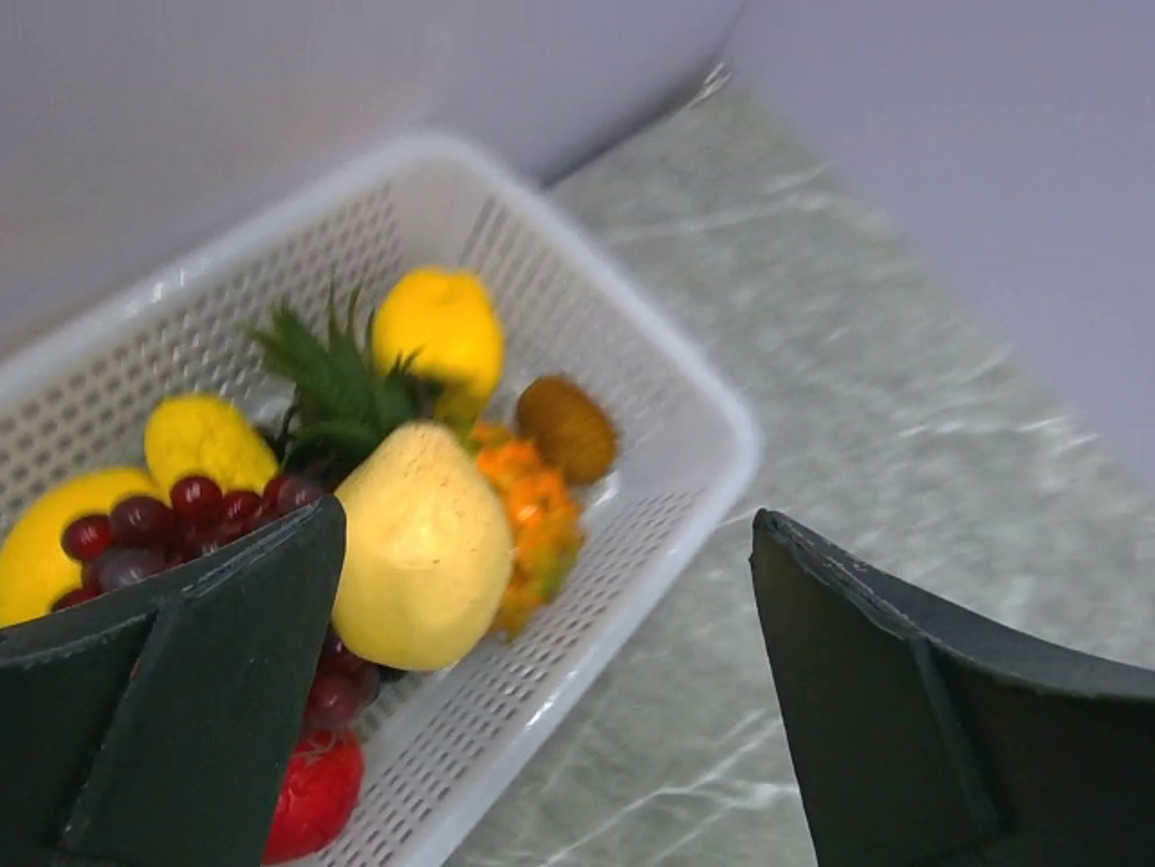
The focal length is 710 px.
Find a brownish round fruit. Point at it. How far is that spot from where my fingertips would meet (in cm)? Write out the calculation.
Where the fingertips would meet: pixel (546, 522), depth ≈ 14.9 cm
Brownish round fruit: pixel (571, 425), depth ≈ 40.0 cm
Forward = object depth - fingertip depth = 40.0 - 14.9 = 25.1 cm
Right of the fingertips ≈ 0.4 cm
Down from the fingertips ≈ -2.5 cm
Straight-line distance = √(forward² + right² + down²) = √(25.1² + 0.4² + (-2.5)²) = 25.2 cm
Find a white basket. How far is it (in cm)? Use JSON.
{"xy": [720, 434], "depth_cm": 38.3}
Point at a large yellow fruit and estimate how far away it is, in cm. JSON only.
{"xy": [426, 553], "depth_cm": 24.5}
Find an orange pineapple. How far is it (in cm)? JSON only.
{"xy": [524, 499], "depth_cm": 33.1}
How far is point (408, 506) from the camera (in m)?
0.246
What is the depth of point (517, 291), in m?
0.422
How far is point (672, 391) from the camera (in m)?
0.396
